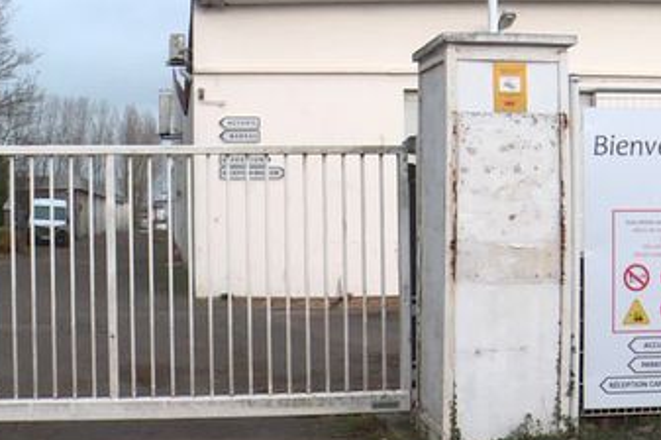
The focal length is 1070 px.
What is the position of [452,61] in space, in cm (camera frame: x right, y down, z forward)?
(73, -95, 645)

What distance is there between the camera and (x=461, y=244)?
21.4 ft

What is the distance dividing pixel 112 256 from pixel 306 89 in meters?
9.41

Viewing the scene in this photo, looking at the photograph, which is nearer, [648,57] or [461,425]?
[461,425]

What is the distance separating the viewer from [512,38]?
6.47 metres

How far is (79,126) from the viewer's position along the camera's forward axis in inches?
3016

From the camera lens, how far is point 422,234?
700 cm

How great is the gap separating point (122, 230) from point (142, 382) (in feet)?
5.71

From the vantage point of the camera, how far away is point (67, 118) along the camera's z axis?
75.5 metres

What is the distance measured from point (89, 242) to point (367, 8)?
10.00 metres

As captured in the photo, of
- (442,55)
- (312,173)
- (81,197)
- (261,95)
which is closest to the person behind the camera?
(442,55)

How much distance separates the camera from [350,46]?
16.3 m

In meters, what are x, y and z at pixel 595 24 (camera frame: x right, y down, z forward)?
(4.18, -3.08, 16.80)

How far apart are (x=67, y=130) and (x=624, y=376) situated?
67746 millimetres

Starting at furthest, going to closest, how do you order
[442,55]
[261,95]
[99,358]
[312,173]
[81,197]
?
[261,95]
[312,173]
[99,358]
[81,197]
[442,55]

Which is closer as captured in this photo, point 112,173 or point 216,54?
point 112,173

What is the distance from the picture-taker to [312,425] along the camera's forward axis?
25.0ft

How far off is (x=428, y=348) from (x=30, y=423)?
115 inches

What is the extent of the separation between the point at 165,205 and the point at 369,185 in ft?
21.2

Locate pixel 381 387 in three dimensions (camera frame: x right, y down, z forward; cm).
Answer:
(40, 130, 843)

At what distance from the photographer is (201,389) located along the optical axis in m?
8.78

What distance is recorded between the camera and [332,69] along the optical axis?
1619cm
